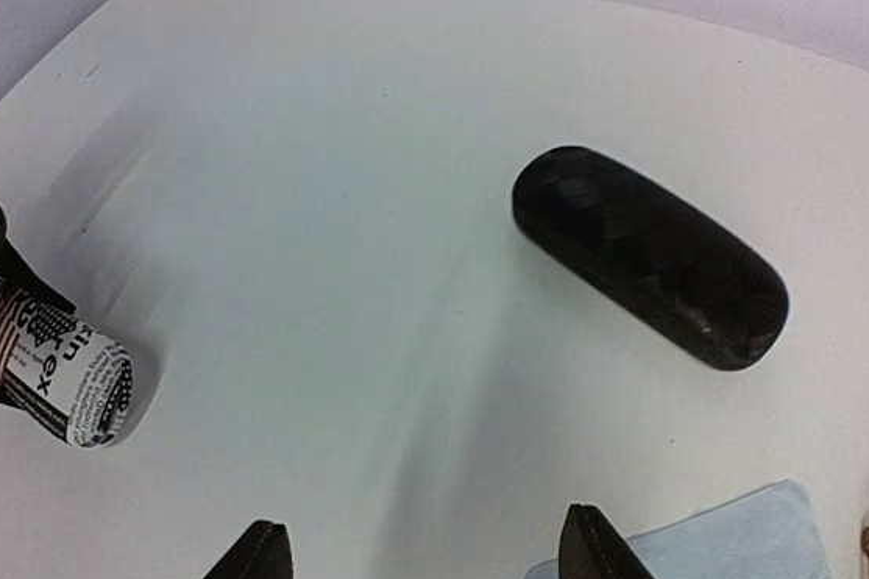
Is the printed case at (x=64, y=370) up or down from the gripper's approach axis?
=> down
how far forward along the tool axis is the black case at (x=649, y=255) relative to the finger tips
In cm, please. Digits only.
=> 15.7
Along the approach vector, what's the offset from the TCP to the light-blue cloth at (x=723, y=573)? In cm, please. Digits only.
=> 4.3
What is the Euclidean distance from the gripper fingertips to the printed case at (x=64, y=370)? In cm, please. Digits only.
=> 22.1
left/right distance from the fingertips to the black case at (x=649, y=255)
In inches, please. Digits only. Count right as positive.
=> 4.5
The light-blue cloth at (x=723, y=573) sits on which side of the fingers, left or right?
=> right
